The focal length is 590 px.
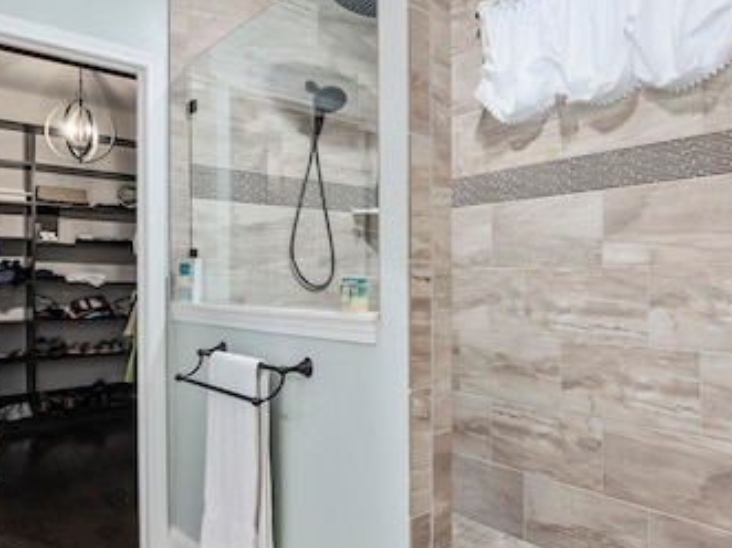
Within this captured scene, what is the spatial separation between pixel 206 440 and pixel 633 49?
2087 millimetres

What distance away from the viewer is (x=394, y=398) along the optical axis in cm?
143

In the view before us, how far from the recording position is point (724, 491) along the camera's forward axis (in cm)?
173

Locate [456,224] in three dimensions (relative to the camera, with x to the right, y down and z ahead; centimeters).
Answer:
(45, -24, 282)

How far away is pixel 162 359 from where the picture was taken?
2741 mm

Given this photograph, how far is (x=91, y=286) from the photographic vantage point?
238 inches

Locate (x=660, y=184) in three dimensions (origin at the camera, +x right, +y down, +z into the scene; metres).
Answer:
(1.05, -0.32, 1.94)

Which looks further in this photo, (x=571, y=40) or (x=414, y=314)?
(x=571, y=40)

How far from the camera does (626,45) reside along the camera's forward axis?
2.02m

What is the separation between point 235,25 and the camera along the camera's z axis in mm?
2915

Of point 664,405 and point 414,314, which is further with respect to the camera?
point 664,405

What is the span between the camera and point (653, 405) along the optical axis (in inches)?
76.9

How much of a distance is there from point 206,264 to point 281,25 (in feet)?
3.29

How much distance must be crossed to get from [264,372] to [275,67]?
119 cm

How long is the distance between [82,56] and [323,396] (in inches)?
69.4

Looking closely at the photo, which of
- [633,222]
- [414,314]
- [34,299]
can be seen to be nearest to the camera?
[414,314]

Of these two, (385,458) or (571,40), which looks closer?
(385,458)

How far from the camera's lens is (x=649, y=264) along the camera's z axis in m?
1.97

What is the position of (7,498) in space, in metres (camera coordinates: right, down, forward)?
(-1.80, 1.19, 3.59)

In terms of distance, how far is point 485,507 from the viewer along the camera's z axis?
2.66 meters

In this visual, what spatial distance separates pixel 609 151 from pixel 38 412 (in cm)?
518

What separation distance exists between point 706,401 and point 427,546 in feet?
3.53

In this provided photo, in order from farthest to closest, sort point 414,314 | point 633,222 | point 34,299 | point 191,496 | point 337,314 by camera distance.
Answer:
point 34,299
point 191,496
point 633,222
point 337,314
point 414,314
